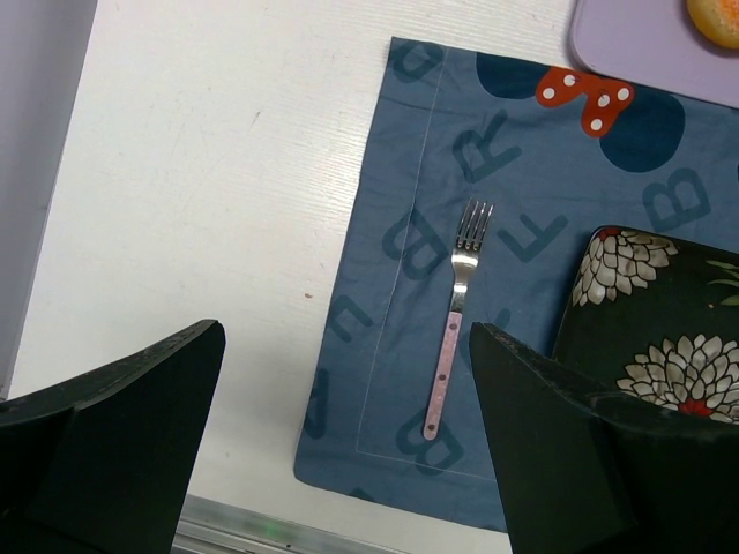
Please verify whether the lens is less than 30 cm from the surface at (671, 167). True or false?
False.

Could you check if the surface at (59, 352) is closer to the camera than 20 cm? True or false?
False.

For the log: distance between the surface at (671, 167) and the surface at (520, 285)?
16.8 cm.

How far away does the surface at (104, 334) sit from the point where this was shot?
41.5 cm.

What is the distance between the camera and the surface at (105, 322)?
41.4 cm.

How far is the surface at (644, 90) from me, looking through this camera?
38.0 cm.

